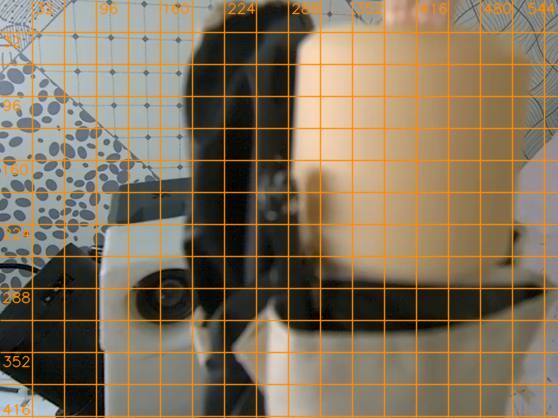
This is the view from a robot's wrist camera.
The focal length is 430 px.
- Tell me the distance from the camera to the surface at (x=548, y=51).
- Roughly 62.9 centimetres from the viewpoint.
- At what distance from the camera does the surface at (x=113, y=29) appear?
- The surface at (x=113, y=29) sits about 56.9 centimetres away.
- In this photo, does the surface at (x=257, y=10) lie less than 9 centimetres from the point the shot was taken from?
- yes
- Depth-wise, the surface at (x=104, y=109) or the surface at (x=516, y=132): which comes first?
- The closer one is the surface at (x=516, y=132).
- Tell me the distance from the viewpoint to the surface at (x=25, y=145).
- Roughly 60.4 centimetres.
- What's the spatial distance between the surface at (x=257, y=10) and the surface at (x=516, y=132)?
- About 4.1 centimetres.
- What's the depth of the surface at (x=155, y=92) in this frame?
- Roughly 59.8 centimetres from the viewpoint.
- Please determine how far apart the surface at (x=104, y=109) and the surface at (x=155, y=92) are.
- Around 6.7 centimetres.
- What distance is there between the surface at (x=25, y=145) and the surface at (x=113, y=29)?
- approx 17.9 centimetres
